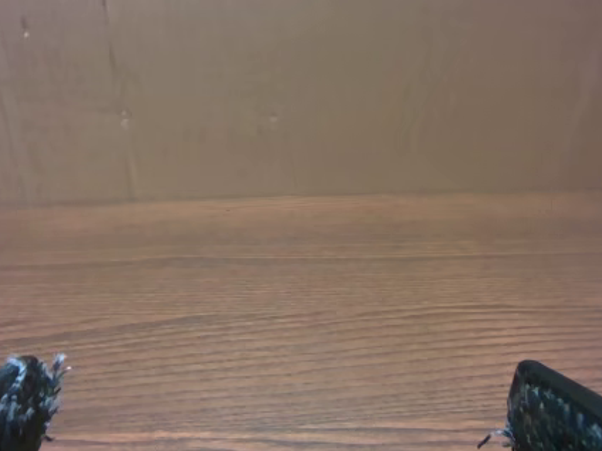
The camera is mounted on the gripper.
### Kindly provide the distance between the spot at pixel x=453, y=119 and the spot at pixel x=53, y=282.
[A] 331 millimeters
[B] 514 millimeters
B

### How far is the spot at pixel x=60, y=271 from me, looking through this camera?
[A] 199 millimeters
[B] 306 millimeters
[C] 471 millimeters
C

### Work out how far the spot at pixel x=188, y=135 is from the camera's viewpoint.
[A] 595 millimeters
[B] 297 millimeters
A

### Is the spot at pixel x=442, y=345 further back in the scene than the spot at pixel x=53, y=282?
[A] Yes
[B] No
B

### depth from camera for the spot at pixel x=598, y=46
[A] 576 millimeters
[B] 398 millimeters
A

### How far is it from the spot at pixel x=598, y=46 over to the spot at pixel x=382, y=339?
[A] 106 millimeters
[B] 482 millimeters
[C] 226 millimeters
B

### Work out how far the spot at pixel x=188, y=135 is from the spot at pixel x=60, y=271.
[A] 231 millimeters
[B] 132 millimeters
A

